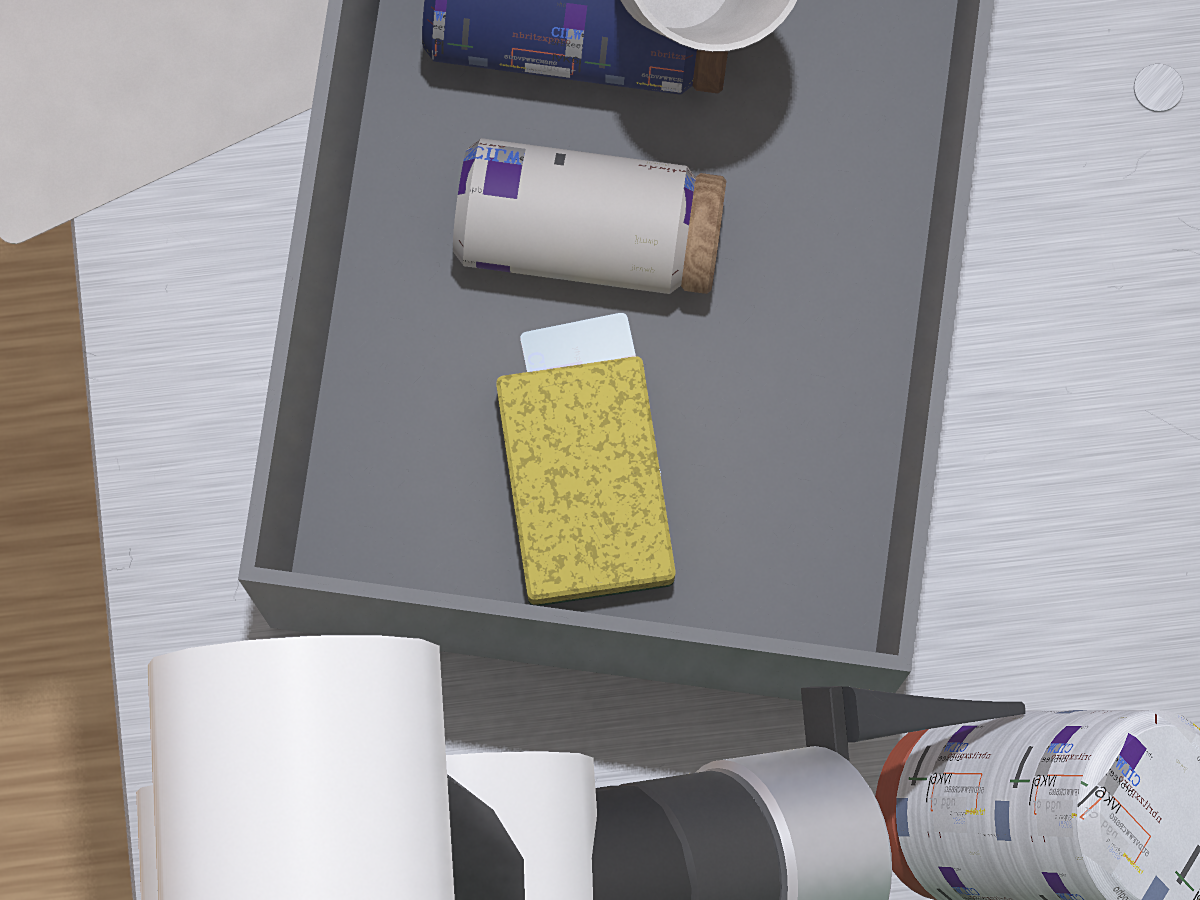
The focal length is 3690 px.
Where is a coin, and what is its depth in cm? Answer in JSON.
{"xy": [1158, 87], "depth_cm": 184.7}
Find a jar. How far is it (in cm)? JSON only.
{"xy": [587, 217], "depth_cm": 176.8}
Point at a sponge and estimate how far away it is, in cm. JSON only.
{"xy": [585, 481], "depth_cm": 178.0}
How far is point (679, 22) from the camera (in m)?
1.769
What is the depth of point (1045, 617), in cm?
180.2
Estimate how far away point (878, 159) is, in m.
1.838
